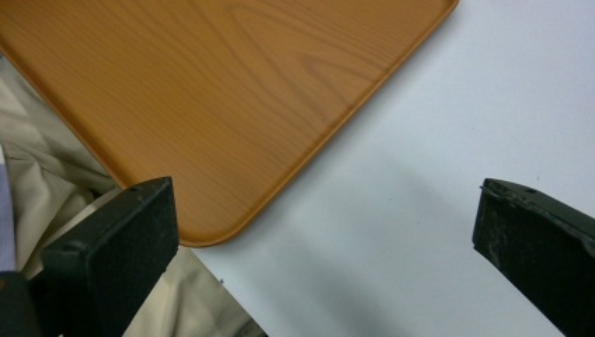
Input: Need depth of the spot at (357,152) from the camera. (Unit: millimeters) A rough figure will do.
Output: 187
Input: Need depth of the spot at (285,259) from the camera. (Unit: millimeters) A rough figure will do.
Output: 167
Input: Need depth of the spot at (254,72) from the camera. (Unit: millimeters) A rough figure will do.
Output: 212
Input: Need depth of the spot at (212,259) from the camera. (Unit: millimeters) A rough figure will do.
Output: 170
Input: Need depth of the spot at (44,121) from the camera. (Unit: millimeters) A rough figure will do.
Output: 263
